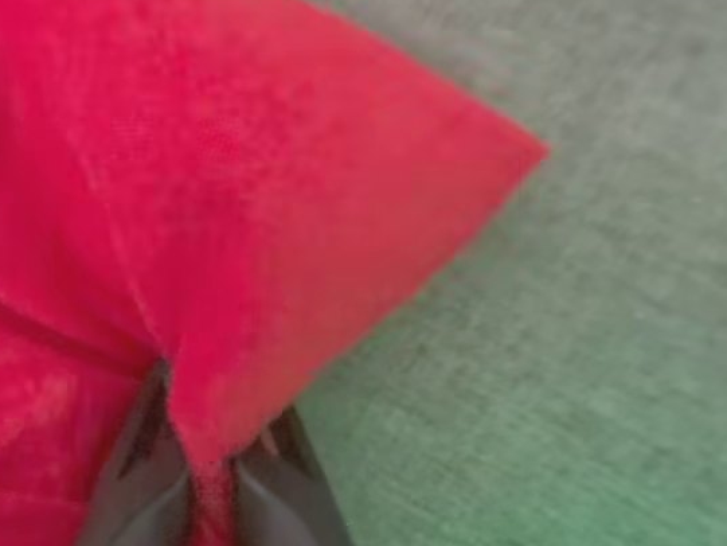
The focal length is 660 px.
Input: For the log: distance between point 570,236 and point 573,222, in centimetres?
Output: 0.2 cm
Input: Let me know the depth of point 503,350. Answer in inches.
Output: 4.0 in
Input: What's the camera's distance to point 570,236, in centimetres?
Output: 10.0 cm
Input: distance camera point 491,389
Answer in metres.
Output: 0.101 m
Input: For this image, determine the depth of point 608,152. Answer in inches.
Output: 3.9 in
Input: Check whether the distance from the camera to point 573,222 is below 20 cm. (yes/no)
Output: yes
